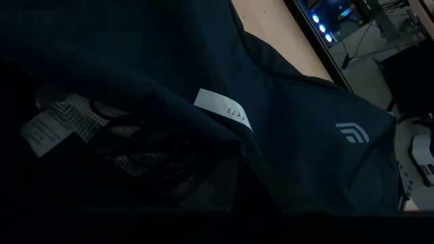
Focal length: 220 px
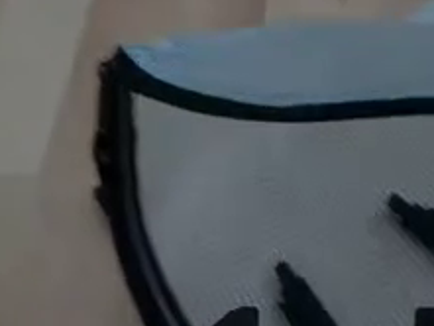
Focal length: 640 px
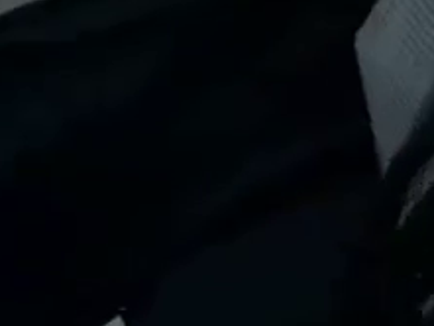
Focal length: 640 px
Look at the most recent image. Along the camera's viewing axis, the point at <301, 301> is 0.7 feet out.
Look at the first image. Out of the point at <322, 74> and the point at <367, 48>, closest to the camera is the point at <322, 74>.
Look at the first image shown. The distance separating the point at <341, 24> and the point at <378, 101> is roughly 3.9 feet.
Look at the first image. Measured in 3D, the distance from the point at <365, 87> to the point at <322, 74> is 9.0 feet.
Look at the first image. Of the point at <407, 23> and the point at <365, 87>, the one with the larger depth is the point at <365, 87>.
